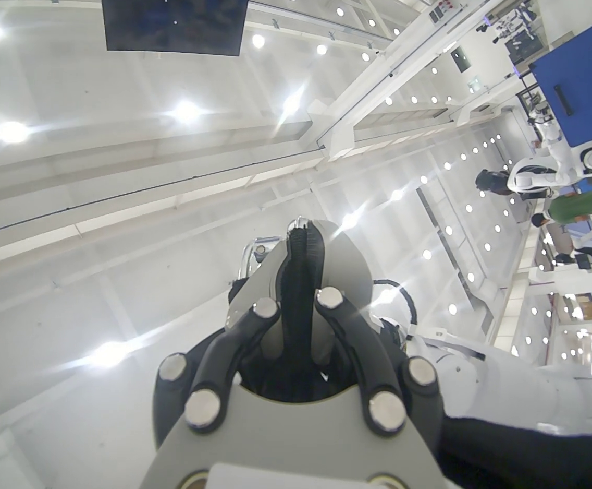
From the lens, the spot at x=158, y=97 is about 11 feet away.
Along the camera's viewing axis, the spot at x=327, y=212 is 15 feet out.
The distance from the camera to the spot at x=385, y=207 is 17 feet.
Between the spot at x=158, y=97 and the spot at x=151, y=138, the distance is 2 feet.
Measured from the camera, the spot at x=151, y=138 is 11 feet away.
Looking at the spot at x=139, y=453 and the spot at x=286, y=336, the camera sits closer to the spot at x=286, y=336.
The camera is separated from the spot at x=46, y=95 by 9 feet.
